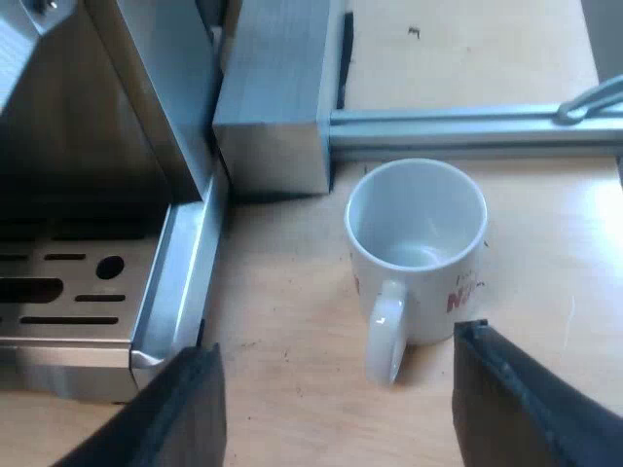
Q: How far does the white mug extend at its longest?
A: About 12.1 centimetres
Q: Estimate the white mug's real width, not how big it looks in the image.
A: About 7.4 centimetres
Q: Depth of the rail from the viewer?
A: About 45.9 centimetres
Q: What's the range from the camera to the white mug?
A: About 40.6 centimetres
